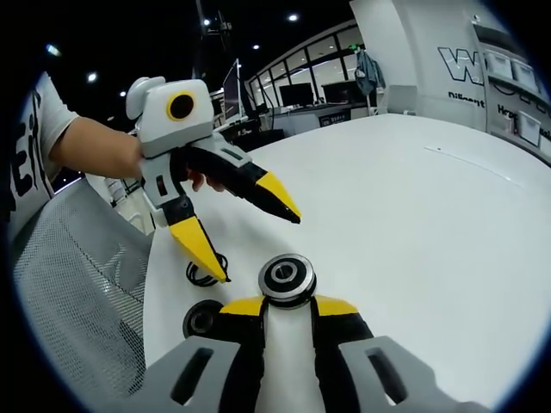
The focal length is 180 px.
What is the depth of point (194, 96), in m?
0.125
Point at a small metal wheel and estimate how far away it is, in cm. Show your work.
Position in the image: (287, 281)
Edge pixels: (263, 293), (313, 268)
Span in the image = √((313 − 263)² + (293 − 268)²) = 56 px
Real span ≈ 3.9 cm
Depth = focal length × real span / span in the image = 180 × 3.9 / 56 = 12.5 cm
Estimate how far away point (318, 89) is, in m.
3.172
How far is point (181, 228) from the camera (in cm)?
10.7
